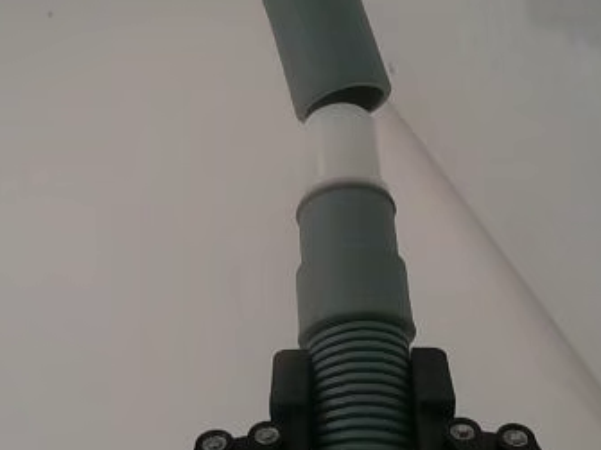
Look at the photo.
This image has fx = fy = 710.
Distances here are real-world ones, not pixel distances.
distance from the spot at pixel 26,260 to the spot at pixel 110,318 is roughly 8.5 cm
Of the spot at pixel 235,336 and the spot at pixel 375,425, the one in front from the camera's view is the spot at pixel 375,425.
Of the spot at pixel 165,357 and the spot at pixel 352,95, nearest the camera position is the spot at pixel 352,95.
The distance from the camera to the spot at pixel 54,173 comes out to 56.8 cm.
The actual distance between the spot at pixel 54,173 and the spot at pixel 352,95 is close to 43.0 cm.
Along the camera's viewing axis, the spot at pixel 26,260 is 51.8 cm out.
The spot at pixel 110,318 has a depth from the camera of 48.3 cm.
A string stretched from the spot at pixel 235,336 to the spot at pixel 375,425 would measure 32.3 cm.
